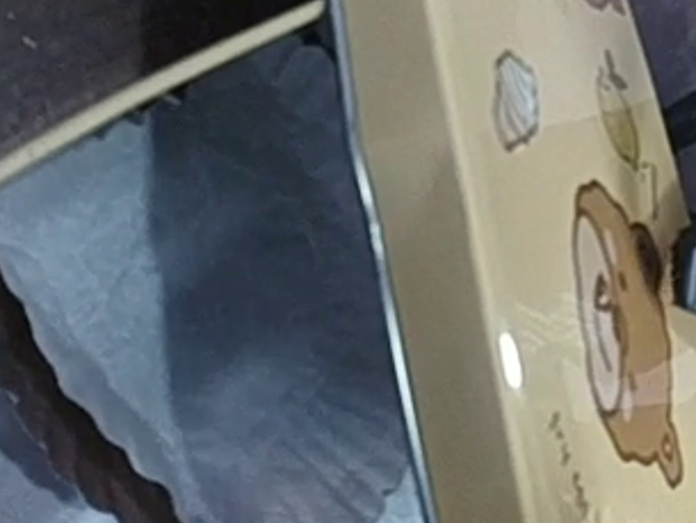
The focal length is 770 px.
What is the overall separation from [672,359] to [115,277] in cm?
10.4

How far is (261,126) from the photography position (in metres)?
0.14

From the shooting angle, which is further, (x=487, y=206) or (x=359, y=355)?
(x=359, y=355)

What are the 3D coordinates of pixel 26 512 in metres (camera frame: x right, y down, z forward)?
(-0.054, 0.042, 0.118)

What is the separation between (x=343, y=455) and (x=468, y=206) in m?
0.08

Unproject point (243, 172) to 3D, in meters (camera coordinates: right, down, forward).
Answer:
(-0.020, -0.016, 0.141)

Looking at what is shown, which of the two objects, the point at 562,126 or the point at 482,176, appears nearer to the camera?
the point at 482,176

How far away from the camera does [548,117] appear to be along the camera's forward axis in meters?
0.11

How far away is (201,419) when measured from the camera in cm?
13.7

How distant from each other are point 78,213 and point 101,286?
0.041 ft

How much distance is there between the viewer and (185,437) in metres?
0.14

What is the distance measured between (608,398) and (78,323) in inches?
3.33

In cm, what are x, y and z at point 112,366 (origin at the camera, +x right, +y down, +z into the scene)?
(-4.0, 1.8, 12.7)

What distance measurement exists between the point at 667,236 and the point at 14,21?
0.443ft

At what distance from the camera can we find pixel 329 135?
0.15 m

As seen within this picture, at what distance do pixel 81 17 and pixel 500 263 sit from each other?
8.4 centimetres

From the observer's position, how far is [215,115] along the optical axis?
137 mm

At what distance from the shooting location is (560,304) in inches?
3.87

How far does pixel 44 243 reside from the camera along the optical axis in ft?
0.39

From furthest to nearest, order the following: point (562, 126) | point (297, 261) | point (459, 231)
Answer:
point (297, 261)
point (562, 126)
point (459, 231)

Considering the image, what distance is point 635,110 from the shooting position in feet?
0.52

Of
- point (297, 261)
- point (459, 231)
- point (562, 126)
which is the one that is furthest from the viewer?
point (297, 261)

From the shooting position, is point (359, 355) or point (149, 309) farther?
point (359, 355)
